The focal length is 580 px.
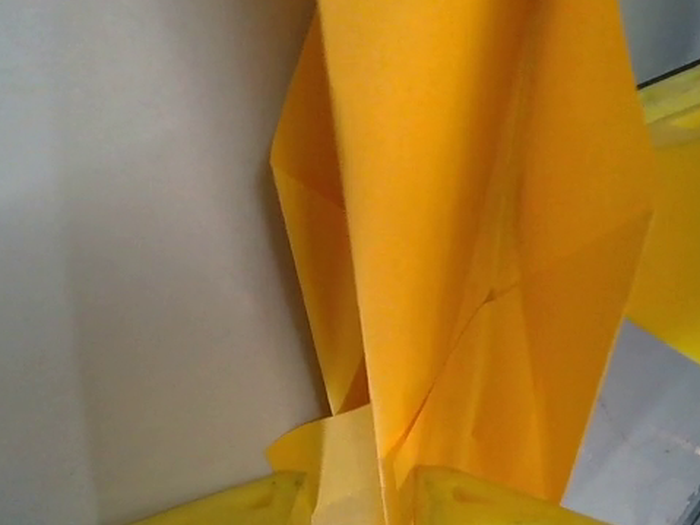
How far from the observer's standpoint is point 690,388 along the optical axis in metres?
0.198

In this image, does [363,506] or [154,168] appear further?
[363,506]

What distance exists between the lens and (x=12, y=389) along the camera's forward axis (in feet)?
0.200

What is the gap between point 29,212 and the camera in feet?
0.192

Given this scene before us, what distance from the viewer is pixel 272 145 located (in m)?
0.071

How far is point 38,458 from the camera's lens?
0.064 meters

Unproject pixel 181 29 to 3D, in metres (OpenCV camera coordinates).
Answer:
(-0.019, -0.026, 0.064)

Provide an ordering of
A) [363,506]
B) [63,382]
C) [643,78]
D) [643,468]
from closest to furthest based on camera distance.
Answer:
1. [63,382]
2. [363,506]
3. [643,78]
4. [643,468]

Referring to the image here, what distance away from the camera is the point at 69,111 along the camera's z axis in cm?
5.9

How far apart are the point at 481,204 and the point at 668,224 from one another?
2.5 cm

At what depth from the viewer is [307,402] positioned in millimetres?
87

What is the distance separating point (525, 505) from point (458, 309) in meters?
0.031

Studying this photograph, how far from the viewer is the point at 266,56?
7.1cm

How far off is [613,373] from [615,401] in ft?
0.037

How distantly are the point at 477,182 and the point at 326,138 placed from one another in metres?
0.024

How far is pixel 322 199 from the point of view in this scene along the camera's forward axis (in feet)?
0.239

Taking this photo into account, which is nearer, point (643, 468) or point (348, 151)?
point (348, 151)

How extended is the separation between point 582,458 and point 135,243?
138 millimetres

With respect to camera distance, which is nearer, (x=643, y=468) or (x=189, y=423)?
(x=189, y=423)

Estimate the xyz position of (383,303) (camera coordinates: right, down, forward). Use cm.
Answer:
(0.4, 0.5, 7.6)

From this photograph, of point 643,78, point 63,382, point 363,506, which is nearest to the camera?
point 63,382

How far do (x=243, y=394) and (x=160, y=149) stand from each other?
0.114ft

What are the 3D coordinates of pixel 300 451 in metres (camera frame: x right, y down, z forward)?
(-0.008, 0.029, 0.087)
